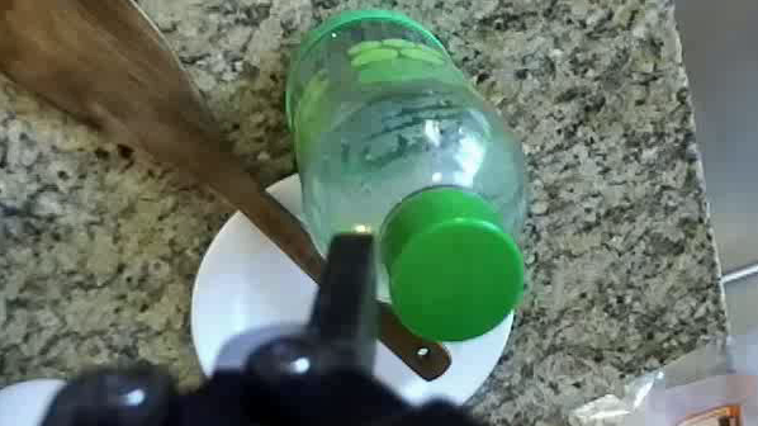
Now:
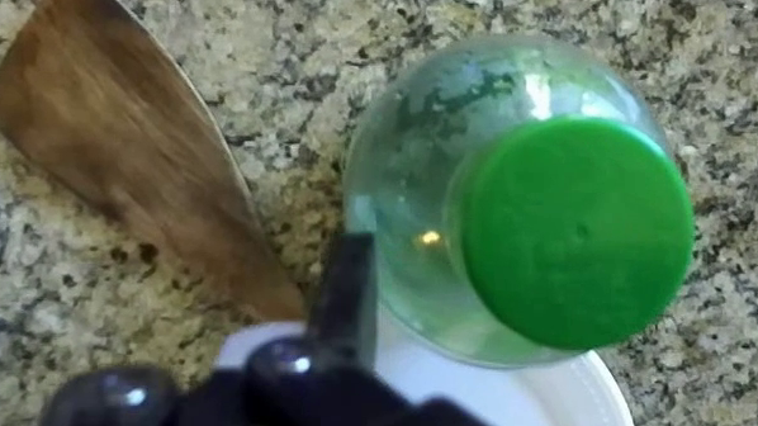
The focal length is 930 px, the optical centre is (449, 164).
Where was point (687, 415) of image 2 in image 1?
[549, 245]
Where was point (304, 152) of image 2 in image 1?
[247, 67]
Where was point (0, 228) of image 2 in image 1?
[0, 138]
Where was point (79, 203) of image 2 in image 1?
[64, 116]
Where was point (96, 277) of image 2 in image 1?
[85, 171]
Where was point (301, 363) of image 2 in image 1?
on the gripper
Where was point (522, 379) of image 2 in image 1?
hidden
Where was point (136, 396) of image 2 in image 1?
on the gripper
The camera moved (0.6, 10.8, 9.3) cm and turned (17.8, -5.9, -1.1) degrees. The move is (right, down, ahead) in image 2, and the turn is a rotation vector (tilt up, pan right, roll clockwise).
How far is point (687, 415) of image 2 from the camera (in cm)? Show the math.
In image 1: (549, 245)
Lens distortion: small
With the camera's turn undone = (549, 245) rotated by (-17.8, 5.9, 1.1) degrees = (656, 562)
Disparity in y = 562 - 415 = 147 px
Pixels from centre = 562 - 164 = 398 px
Depth = (focal length · move down - pixels from centre · move ahead) / disparity = (930 · 10.8 - 398 · 9.3) / 147 = (10044 - 3701.4) / 147 = 6342.6 / 147 = 43.1 cm
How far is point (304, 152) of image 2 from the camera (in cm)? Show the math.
In image 1: (247, 67)
Lens distortion: small
With the camera's turn undone = (247, 67) rotated by (-17.8, 5.9, 1.1) degrees = (343, 355)
Disparity in y = 355 - 152 = 203 px
Pixels from centre = 355 - 164 = 191 px
Depth = (focal length · move down - pixels from centre · move ahead) / disparity = (930 · 10.8 - 191 · 9.3) / 203 = (10044 - 1776.3) / 203 = 8267.7 / 203 = 40.7 cm
